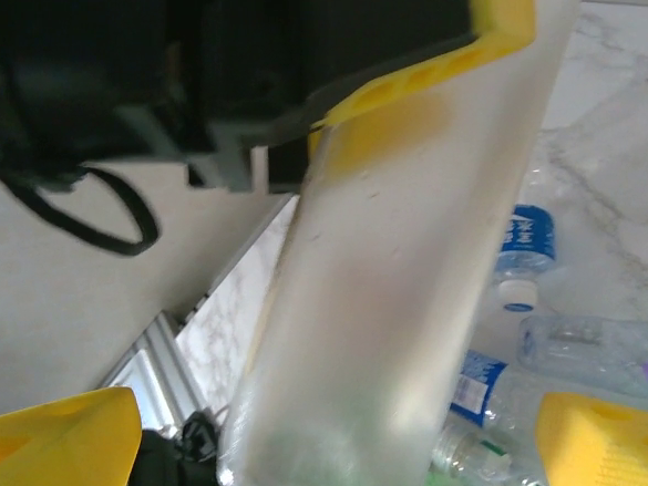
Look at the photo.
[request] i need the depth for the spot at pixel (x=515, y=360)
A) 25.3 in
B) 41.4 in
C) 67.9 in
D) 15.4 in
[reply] D
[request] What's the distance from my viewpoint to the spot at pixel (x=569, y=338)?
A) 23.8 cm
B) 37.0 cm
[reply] B
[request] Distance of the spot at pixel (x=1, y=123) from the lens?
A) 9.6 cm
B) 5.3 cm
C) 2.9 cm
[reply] A
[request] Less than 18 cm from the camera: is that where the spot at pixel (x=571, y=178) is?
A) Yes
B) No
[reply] B
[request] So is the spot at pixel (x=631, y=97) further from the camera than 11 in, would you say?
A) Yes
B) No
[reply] A
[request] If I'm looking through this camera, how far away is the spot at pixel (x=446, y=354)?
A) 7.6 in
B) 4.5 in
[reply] B
